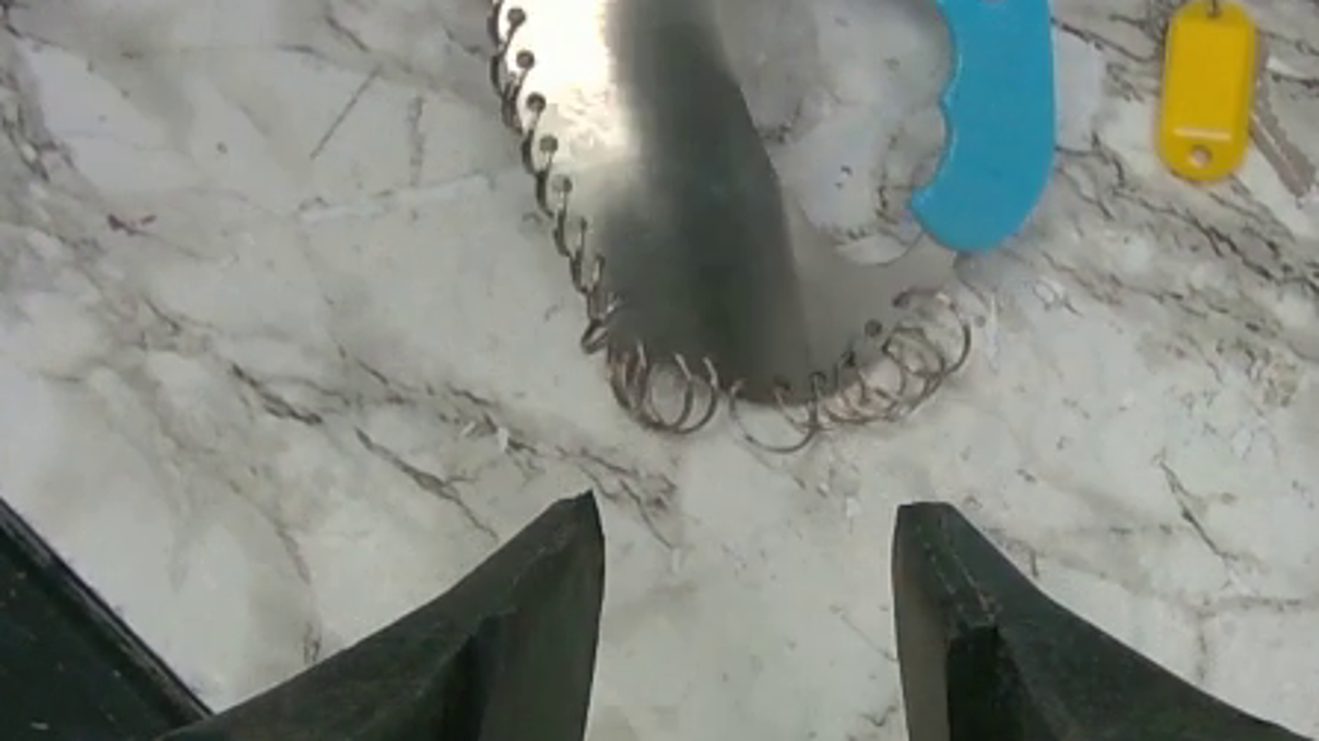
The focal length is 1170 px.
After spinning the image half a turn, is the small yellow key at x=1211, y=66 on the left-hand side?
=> yes
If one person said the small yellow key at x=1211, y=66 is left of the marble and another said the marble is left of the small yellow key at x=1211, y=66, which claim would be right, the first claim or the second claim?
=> the second claim
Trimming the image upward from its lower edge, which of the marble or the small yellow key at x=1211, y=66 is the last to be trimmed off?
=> the small yellow key
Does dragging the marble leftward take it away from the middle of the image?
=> yes
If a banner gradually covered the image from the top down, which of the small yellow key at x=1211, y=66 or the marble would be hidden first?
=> the small yellow key
